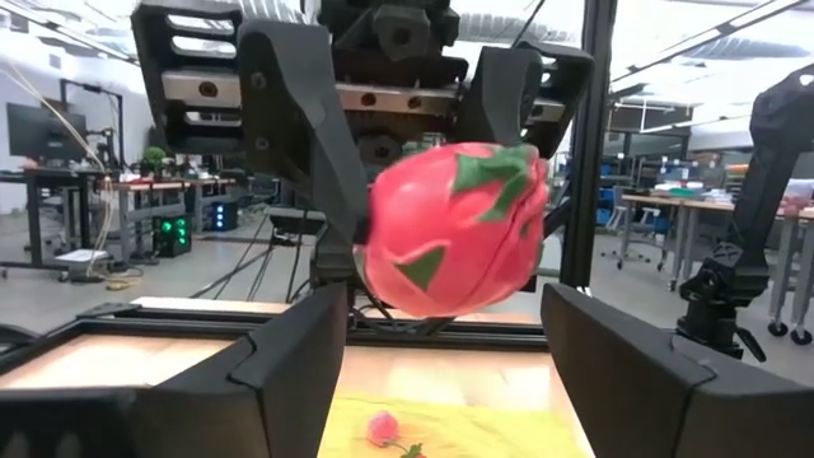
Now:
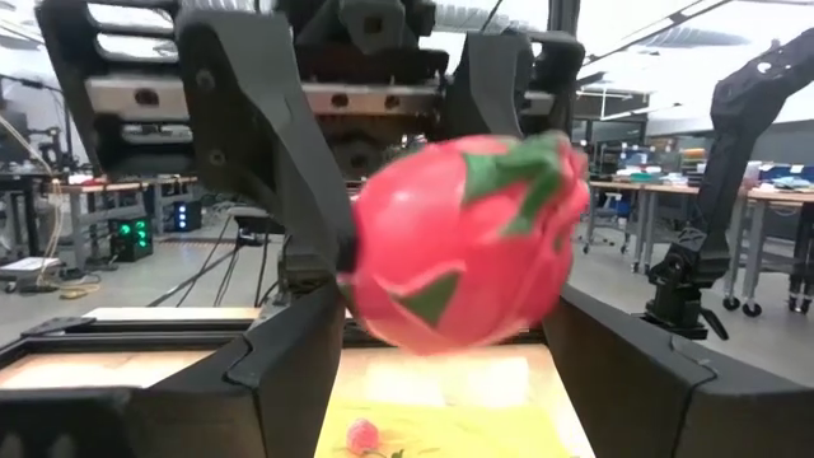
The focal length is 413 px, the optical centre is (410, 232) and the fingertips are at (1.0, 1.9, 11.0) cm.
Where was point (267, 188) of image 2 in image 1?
[302, 172]
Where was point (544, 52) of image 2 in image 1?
[558, 65]
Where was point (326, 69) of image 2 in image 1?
[358, 71]
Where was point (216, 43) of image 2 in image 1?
[269, 49]
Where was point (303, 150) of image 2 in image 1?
[333, 142]
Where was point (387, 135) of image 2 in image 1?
[408, 131]
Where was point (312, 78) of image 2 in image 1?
[346, 78]
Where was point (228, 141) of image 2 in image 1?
[272, 131]
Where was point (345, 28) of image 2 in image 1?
[376, 38]
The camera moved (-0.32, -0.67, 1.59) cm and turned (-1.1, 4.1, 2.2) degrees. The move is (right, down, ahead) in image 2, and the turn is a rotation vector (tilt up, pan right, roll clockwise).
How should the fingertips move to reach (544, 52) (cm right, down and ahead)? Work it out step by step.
In image 1: (558, 65)
Lens distortion: small, but the point shifts too little to triangulate reliably
Depth by eye ≈ 17.2 cm
Right of the camera = (x - centre x) × depth / focal length = (544 - 410) × 17.2 / 413 = 5.6 cm
Down from the camera = (y - centre y) × depth / focal length = (52 - 232) × 17.2 / 413 = -7.5 cm
From the fingertips = (right, down, depth) - fingertips = (5.6, -7.5, 17.2) - (1.0, 1.9, 11.0) = (4.6, -9.4, 6.2) cm
Would the fingertips close on that exact spot? no
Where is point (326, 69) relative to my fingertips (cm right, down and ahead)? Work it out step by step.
In image 1: (358, 71)
Lens distortion: small
Corrected for the turn = (358, 71) rotated by (1.1, -4.1, -2.2) degrees = (321, 62)
Disparity in y = 62 - 69 = -7 px, too small to triangulate
Depth by eye ≈ 15.0 cm
Right of the camera = (x - centre x) × depth / focal length = (326 - 410) × 15.0 / 413 = -3.1 cm
Down from the camera = (y - centre y) × depth / focal length = (69 - 232) × 15.0 / 413 = -5.9 cm
From the fingertips = (right, down, depth) - fingertips = (-3.1, -5.9, 15.0) - (1.0, 1.9, 11.0) = (-4.1, -7.8, 4.0) cm
Would the fingertips close on that exact spot? no
